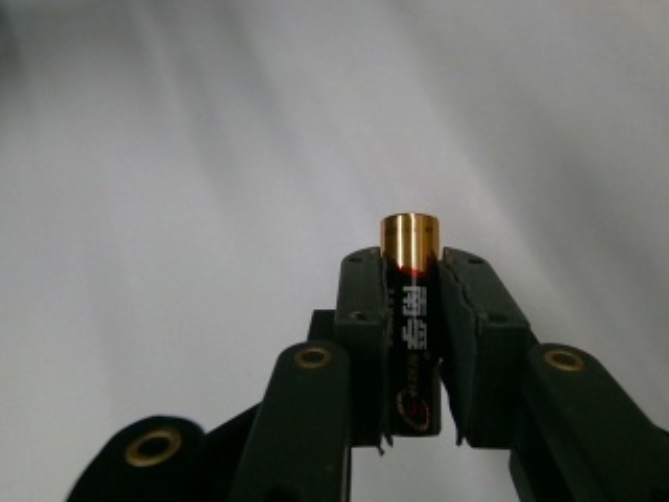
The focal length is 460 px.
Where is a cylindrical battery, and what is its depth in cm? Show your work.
Pixel: (410, 231)
Edges: (409, 214), (414, 435)
Size in pixels = √((414 - 409)² + (435 - 214)²) = 221 px
True size ≈ 4.5 cm
Depth = focal length · true size / size in pixels = 460 · 4.5 / 221 = 9.4 cm
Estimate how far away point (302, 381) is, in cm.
6.2
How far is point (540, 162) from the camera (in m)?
0.164
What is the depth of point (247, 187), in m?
0.185
